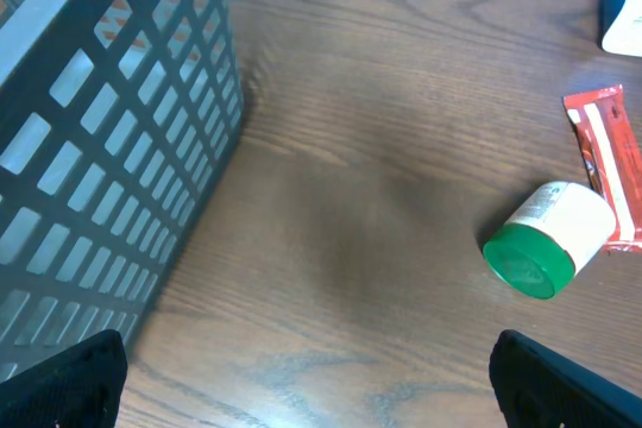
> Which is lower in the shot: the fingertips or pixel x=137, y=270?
the fingertips
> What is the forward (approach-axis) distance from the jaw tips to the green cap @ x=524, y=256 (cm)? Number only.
18.6
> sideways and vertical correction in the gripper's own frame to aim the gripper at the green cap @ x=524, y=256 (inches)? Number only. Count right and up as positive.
6.8, -3.5
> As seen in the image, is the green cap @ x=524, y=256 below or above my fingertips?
above
